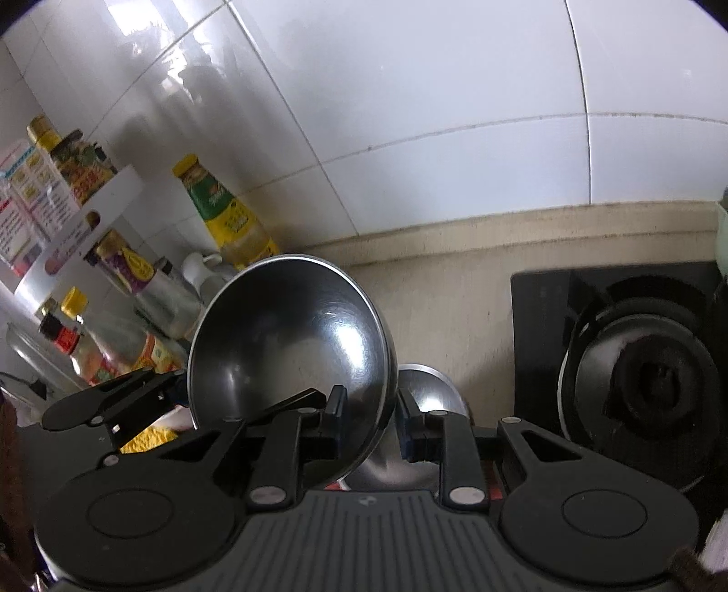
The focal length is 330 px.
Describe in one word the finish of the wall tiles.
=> Glossy
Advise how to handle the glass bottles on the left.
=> Grip gently and keep upright
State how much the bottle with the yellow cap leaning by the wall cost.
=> Can't tell from the photo
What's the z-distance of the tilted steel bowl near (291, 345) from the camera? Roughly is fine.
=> About 18 centimeters from the camera.
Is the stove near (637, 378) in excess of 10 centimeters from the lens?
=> yes
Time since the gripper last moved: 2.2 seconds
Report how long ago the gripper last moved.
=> 2.2 seconds ago
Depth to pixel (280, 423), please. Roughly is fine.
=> Looks like 9 centimeters.
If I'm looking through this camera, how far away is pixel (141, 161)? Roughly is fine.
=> It's about 42 centimeters away.
